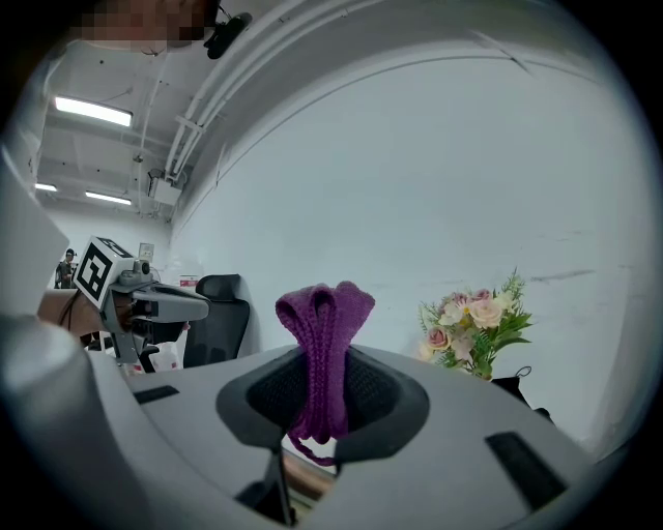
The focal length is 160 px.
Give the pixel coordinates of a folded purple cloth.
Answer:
(326, 316)

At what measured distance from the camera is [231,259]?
0.92m

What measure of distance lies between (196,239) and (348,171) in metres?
1.88

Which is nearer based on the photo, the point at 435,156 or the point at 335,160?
the point at 435,156

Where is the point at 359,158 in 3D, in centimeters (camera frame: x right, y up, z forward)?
(11.0, 39.7, 50.7)

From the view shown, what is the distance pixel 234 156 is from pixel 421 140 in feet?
5.09

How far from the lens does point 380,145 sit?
46.9 centimetres

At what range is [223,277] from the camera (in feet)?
2.77

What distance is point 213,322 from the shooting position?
0.74 metres

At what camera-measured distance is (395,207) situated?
0.43 m

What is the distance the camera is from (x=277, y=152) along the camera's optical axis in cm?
78.5

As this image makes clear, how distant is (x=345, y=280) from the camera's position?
0.50 meters

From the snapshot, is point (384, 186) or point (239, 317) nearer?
point (384, 186)

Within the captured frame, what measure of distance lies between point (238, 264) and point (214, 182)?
1211mm

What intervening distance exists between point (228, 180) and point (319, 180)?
107.0 centimetres

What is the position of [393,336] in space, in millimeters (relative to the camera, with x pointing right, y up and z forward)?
(181, -204, 409)

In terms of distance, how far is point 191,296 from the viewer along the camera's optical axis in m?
0.18

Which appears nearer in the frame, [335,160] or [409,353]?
[409,353]
